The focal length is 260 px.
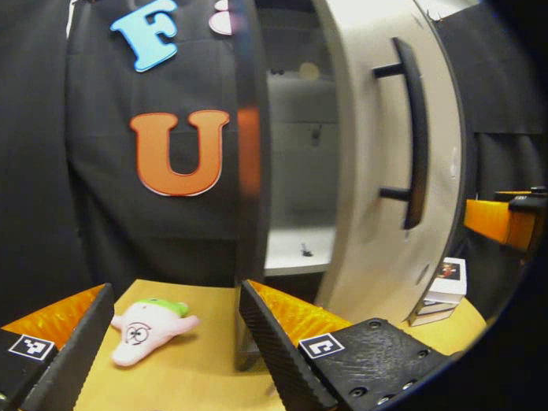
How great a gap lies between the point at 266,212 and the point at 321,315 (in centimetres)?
16.1

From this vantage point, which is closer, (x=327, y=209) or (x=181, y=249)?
(x=327, y=209)

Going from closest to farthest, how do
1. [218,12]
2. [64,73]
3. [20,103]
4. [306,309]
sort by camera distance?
1. [306,309]
2. [20,103]
3. [64,73]
4. [218,12]

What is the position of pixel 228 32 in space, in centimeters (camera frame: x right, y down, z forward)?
(-9.1, -62.7, 62.9)

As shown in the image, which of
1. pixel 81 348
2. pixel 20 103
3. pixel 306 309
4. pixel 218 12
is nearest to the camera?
pixel 81 348

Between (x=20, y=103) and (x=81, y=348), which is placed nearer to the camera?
(x=81, y=348)

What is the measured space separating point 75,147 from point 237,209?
562mm

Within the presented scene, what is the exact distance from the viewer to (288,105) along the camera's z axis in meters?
0.514

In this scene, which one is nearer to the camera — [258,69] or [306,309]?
[306,309]

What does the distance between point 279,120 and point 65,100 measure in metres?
0.695

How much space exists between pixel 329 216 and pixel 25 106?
0.881 metres

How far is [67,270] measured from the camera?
612mm

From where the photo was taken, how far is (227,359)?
46.9 centimetres

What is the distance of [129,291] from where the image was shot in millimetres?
648

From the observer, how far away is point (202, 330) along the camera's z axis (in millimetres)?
554

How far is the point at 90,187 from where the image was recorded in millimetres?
624

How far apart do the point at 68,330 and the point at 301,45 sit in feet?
2.195

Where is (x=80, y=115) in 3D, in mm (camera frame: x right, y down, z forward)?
(-587, -322, 564)

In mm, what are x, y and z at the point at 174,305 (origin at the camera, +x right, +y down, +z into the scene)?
(-206, 270, 507)

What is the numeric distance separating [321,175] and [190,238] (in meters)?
0.435

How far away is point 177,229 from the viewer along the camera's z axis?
707mm

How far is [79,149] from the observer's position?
58.7 centimetres

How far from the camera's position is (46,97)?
447 millimetres
